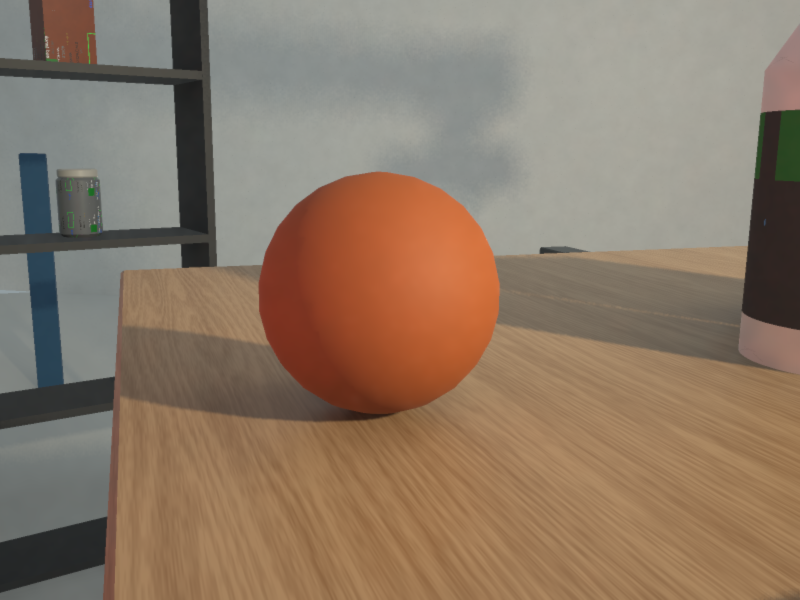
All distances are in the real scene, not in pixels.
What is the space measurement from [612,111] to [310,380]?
3555 millimetres

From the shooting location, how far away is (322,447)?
0.193 m

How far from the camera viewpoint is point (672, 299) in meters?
0.390

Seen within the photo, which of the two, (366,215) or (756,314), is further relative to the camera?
(756,314)

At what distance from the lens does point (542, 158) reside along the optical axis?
359.9 cm

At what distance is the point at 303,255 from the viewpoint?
19.0 centimetres

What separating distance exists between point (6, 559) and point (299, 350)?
5.063 ft

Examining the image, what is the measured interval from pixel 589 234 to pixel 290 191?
1.474m

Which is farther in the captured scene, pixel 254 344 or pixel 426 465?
pixel 254 344

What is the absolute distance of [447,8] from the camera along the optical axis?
3.557 m

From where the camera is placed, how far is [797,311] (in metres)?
0.257

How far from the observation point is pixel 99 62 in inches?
155.00

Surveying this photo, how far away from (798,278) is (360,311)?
0.159 m

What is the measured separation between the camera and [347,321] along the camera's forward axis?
7.26 inches

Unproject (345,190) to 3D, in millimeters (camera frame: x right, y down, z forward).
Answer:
(-14, -28, 197)

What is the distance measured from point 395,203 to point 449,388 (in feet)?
0.169

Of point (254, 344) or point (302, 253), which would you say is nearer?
point (302, 253)

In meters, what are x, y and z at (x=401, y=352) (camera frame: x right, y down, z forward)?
(0.000, 0.013, 0.187)

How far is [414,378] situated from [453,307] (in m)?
0.020

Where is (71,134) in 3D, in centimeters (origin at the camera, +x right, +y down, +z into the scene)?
(-171.7, -86.5, 404.1)

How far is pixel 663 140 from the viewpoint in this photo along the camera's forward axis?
348.1 cm
